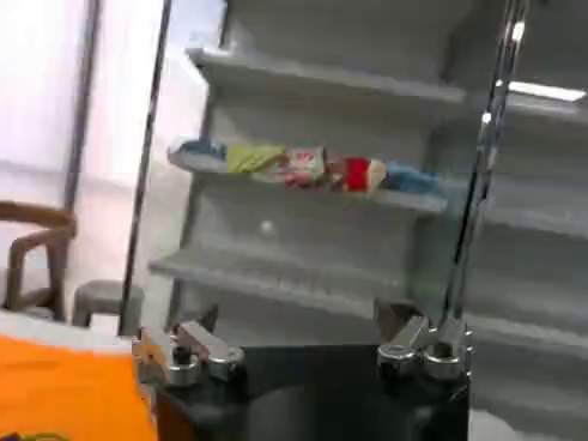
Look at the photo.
### I need to know which is nearer the camera, point (252, 153) or the orange T-shirt at (16, 384).
A) the orange T-shirt at (16, 384) B) point (252, 153)
A

### Say which is more distant from the camera: point (229, 209) or point (89, 191).
A) point (89, 191) B) point (229, 209)
A

### Which of these is closer to the viewer: point (238, 271) or point (228, 247)?
A) point (228, 247) B) point (238, 271)
B

### What's the distance between the orange T-shirt at (16, 384) and point (398, 212)?
A) 0.33 m B) 1.36 m C) 0.67 m
B

### I want to know how far point (398, 212) is from the camera.
A) 5.58 m B) 3.65 m C) 1.56 m D) 2.39 m
C

### I want to know how far point (161, 269) is from the camera.
A) 0.89 m B) 1.29 m C) 1.88 m
B

### How far is point (228, 247) located from point (89, 191)?
A) 0.83 m B) 0.49 m
A

### If I drew a straight line from point (229, 209) to point (161, 269), how long would it be?
A) 0.42 m B) 0.10 m C) 0.20 m
A

